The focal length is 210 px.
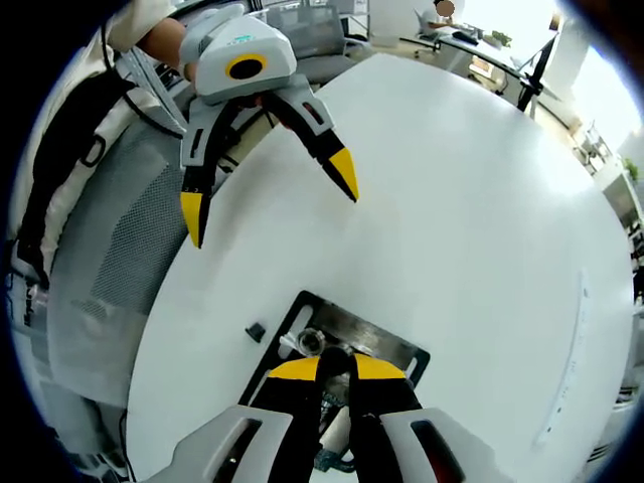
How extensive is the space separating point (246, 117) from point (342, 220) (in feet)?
5.601

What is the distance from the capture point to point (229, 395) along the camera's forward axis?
0.171m

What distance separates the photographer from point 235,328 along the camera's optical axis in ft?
0.640

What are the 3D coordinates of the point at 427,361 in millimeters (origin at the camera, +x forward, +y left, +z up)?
(165, -88, -98)

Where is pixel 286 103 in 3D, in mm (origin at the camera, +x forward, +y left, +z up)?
(143, 37, 128)

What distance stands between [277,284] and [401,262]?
0.126 metres

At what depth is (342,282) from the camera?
0.665ft

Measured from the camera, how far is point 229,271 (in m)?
0.215

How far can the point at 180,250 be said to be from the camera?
0.753 feet

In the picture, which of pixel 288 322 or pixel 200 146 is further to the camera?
pixel 288 322

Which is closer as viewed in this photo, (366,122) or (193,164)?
(193,164)

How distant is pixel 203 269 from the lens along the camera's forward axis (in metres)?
0.218

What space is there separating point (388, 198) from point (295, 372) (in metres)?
0.202

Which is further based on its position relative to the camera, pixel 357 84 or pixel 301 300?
pixel 357 84

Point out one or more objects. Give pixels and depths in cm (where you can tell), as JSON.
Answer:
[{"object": "dark green vise", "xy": [382, 337], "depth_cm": 14.3}, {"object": "office chair", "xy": [122, 253]}]

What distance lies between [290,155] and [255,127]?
1.586 metres

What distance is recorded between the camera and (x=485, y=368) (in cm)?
15.9

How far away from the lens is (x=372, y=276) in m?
0.202
